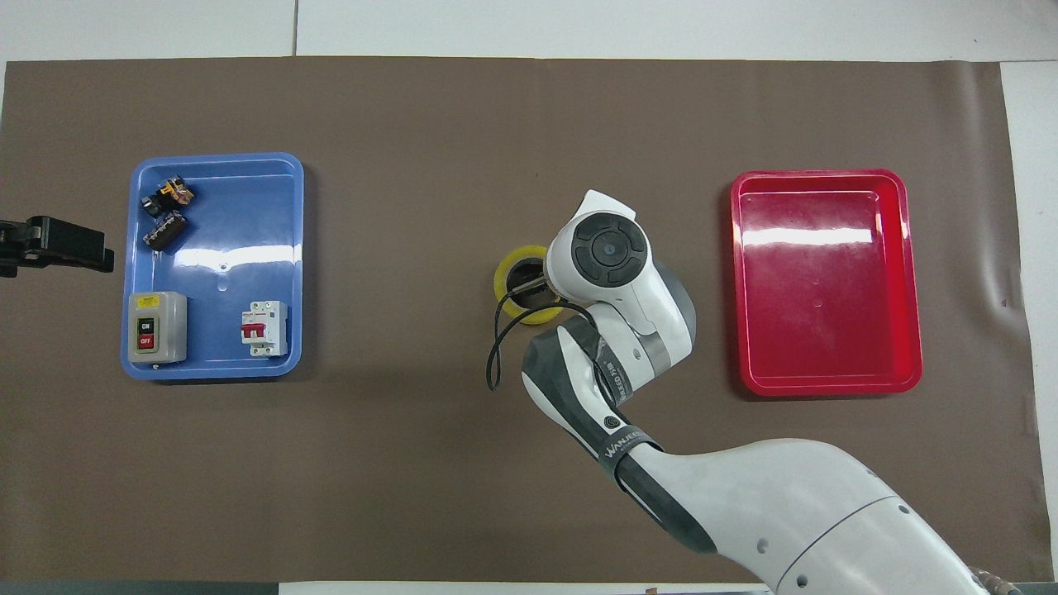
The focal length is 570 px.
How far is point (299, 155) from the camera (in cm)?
87.2
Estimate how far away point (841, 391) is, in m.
0.817
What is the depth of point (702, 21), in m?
0.917
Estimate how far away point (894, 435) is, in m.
0.838
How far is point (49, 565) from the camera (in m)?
0.810
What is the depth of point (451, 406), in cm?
84.2
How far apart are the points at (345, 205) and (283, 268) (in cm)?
13.4
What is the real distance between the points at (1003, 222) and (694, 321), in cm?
67.0
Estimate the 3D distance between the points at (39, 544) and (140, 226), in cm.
47.7
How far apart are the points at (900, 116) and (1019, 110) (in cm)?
18.7
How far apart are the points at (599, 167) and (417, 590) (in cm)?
68.4
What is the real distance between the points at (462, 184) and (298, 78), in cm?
31.0
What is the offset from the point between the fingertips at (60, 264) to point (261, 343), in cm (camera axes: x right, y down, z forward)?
6.5, 9.4, 25.9
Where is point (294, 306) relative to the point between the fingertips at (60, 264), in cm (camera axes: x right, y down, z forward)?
8.9, 4.3, 31.1
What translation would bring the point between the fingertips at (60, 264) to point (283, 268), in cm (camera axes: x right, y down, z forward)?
6.6, -1.3, 32.4
